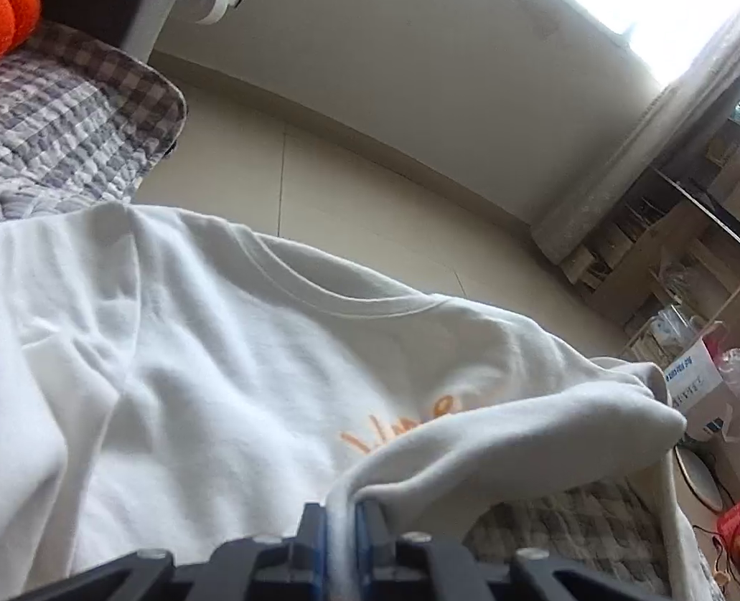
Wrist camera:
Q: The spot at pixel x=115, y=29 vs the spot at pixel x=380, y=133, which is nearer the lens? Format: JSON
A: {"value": "spot at pixel x=115, y=29"}
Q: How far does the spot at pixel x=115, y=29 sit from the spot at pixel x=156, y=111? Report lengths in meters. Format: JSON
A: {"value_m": 0.12}
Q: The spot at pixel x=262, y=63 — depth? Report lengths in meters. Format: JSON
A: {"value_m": 1.95}
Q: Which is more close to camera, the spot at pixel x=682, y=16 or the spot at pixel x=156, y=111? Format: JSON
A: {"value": "spot at pixel x=156, y=111"}
